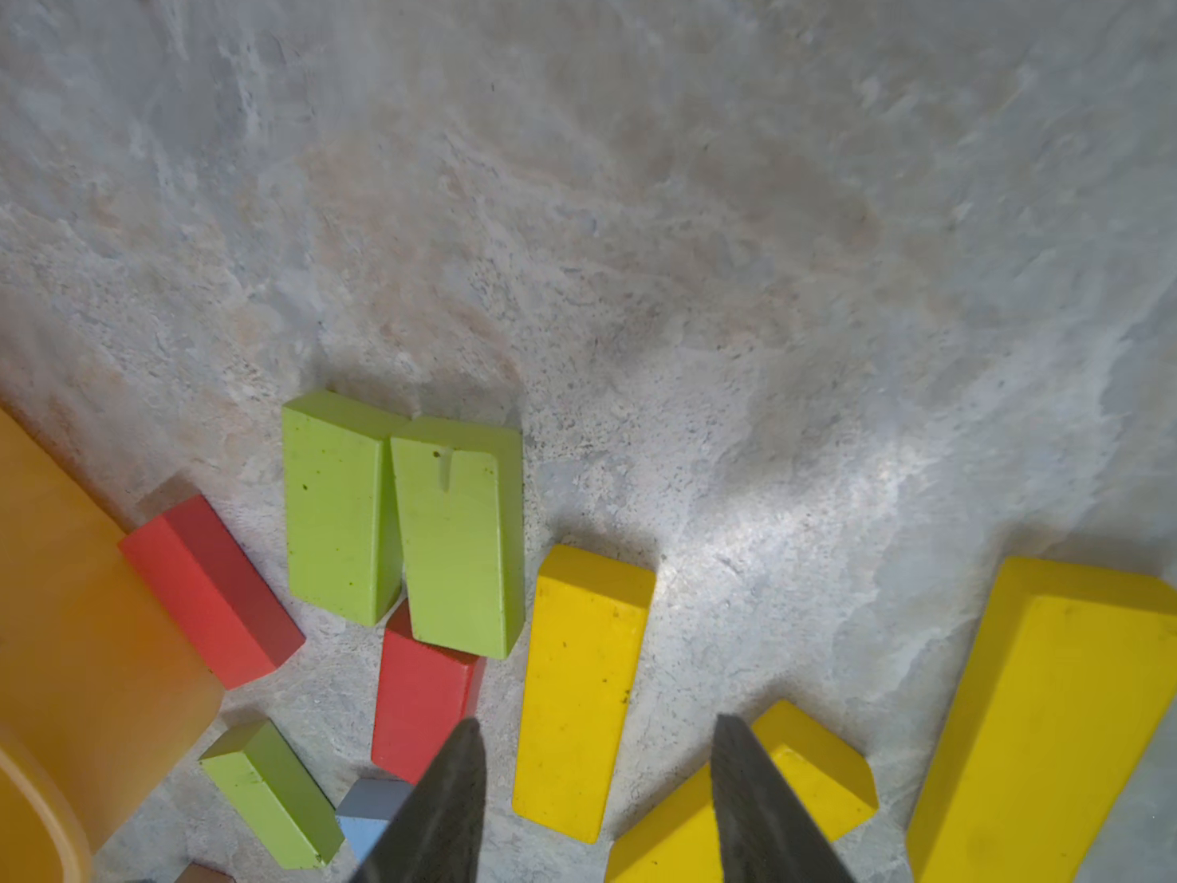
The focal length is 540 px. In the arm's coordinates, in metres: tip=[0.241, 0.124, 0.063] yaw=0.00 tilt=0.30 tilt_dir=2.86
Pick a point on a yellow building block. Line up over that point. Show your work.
Yellow building block: at (592, 592)
Where the gripper would land: (664, 551)
Error right in the image ~ -0.015 m
Error up in the image ~ -0.005 m
Image right, in the arm's axes = (cos(yaw), sin(yaw)) = (cos(0.00), sin(0.00)) = (1.000, 0.000)
Image up, in the arm's axes = (-sin(yaw), cos(yaw)) = (0.000, 1.000)
Move = error right * image right + error up * image up = -0.015 * (1.000, 0.000) + (-0.005) * (0.000, 1.000) = (-0.015, -0.005) m
Target = tip + move = (0.241, 0.124) + (-0.015, -0.005) = (0.226, 0.119) m
Distance to move = sqrt((-0.015)**2 + (-0.005)**2) = 0.016 m
Lined up already (within 0.02 m)? 0.016 < 0.02, so yes
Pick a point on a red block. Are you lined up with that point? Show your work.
Red block: at (183, 552)
Where the gripper would land: (664, 551)
Error right in the image ~ -0.151 m
Error up in the image ~ -0.018 m
Image right, in the arm's axes = (cos(yaw), sin(yaw)) = (cos(0.00), sin(0.00)) = (1.000, 0.000)
Image up, in the arm's axes = (-sin(yaw), cos(yaw)) = (0.000, 1.000)
Move = error right * image right + error up * image up = -0.151 * (1.000, 0.000) + (-0.018) * (0.000, 1.000) = (-0.151, -0.018) m
Target = tip + move = (0.241, 0.124) + (-0.151, -0.018) = (0.090, 0.106) m
Distance to move = sqrt((-0.151)**2 + (-0.018)**2) = 0.152 m
Lined up (within 0.02 m)? 0.152 >= 0.02, so no
